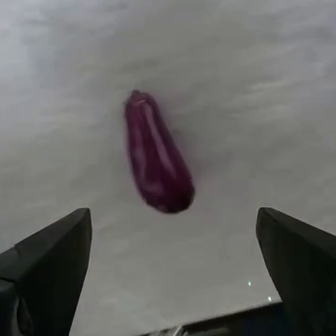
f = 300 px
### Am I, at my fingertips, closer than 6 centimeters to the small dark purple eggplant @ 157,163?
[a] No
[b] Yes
b

